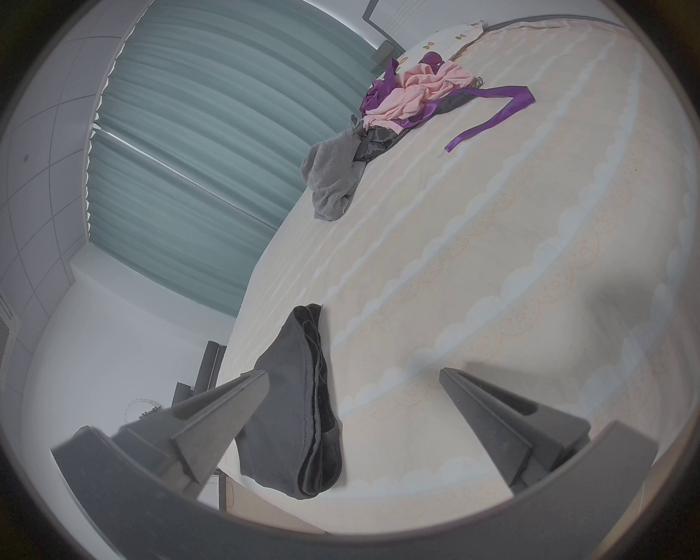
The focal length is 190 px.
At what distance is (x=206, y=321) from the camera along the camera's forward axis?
2.133 meters

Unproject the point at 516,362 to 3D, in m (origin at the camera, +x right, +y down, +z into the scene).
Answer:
(0.092, 0.045, 0.078)

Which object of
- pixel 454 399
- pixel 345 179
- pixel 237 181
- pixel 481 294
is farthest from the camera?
pixel 237 181

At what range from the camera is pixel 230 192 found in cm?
139.7

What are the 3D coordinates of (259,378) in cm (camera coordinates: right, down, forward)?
(-4.6, 5.0, 8.4)

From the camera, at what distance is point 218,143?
109.9 cm

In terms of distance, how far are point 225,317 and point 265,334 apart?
2.497m

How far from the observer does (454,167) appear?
6.98 inches

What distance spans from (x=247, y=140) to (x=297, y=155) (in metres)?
0.419

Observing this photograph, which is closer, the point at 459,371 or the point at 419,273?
the point at 459,371

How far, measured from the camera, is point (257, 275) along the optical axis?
116.9 centimetres

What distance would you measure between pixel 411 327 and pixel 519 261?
0.302 feet

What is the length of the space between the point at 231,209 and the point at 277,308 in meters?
1.573

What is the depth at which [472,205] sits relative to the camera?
14.3 centimetres

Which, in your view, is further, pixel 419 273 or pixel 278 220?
pixel 278 220

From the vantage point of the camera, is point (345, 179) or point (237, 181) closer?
point (345, 179)

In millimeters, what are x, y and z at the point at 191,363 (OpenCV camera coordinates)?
(-1989, 1045, 1822)

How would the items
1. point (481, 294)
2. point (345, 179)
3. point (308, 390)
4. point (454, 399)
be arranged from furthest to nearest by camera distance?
point (345, 179) > point (308, 390) > point (481, 294) > point (454, 399)

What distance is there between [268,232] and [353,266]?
1733 mm

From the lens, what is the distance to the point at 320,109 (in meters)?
1.094

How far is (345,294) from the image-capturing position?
0.801 feet

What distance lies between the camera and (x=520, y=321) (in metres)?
0.084

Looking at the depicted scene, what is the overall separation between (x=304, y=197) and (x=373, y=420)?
113.3 centimetres
